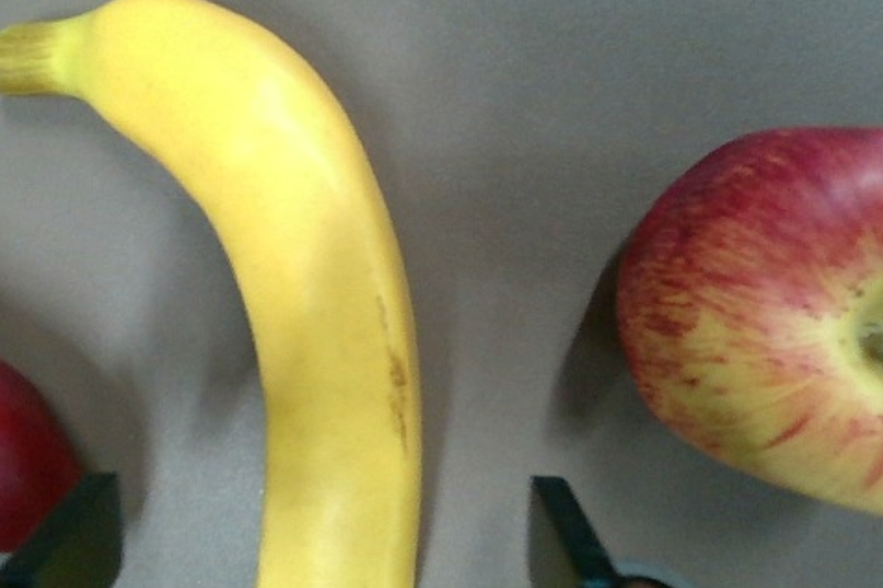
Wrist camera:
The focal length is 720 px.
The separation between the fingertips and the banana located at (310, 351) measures 0.045 m.
